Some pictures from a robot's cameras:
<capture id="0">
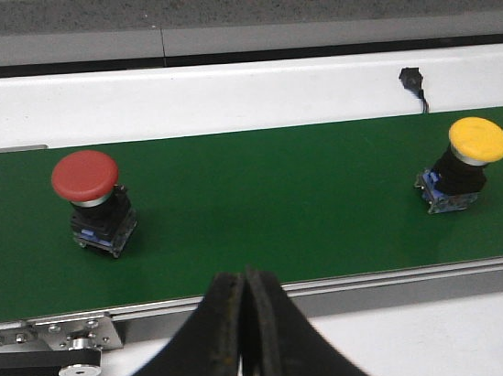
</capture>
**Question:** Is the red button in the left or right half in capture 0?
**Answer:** left

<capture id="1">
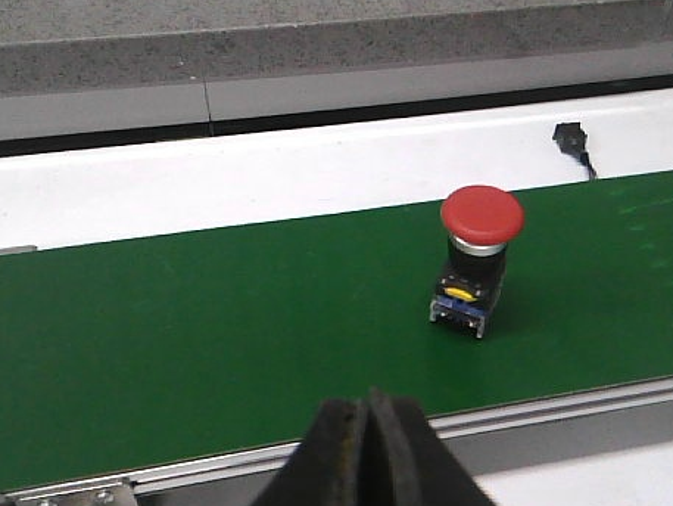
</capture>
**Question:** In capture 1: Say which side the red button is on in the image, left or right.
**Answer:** right

